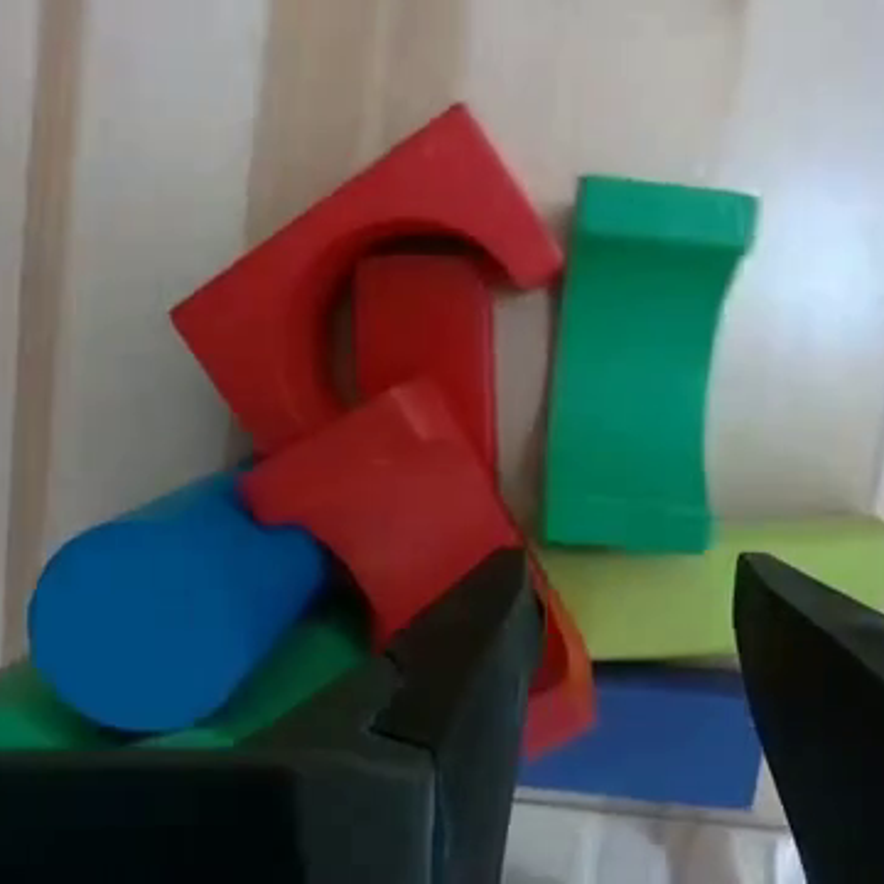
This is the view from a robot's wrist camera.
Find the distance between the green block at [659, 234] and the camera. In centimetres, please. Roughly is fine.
13 cm
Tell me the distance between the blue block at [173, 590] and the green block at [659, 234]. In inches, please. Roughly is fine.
3 in
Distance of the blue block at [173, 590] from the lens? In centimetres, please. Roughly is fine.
11 cm
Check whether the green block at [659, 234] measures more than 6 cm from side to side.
nope
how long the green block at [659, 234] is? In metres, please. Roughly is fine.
0.06 m
